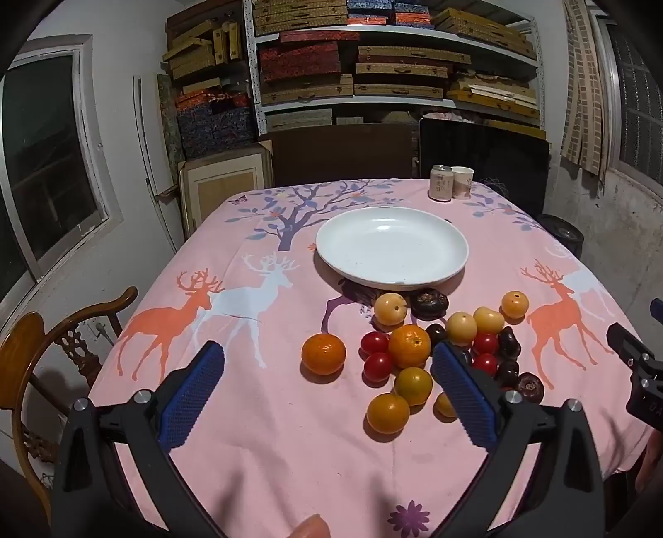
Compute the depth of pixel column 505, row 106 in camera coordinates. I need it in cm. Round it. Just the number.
103

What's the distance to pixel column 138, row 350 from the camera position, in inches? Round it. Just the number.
11

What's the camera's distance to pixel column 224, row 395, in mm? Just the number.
235

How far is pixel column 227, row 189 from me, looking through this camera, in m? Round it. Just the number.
1.43

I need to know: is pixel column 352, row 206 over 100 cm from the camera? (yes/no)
No

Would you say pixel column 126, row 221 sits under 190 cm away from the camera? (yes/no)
Yes

